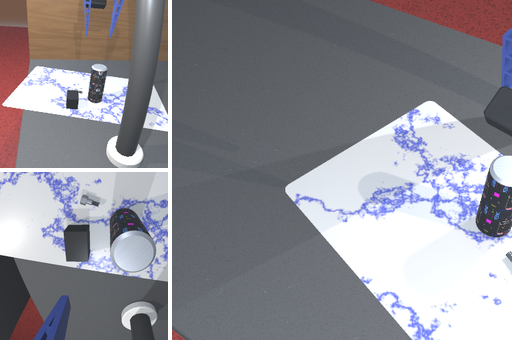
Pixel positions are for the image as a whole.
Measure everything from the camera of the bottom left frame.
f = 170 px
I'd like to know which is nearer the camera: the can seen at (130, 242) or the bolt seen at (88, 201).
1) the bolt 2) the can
2) the can
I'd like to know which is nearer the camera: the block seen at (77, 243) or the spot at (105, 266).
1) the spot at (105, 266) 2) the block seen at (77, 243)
2) the block seen at (77, 243)
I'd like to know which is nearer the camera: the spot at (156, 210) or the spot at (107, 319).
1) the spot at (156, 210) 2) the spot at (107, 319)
1) the spot at (156, 210)
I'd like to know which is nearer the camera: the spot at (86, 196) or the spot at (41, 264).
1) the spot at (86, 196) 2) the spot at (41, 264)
1) the spot at (86, 196)
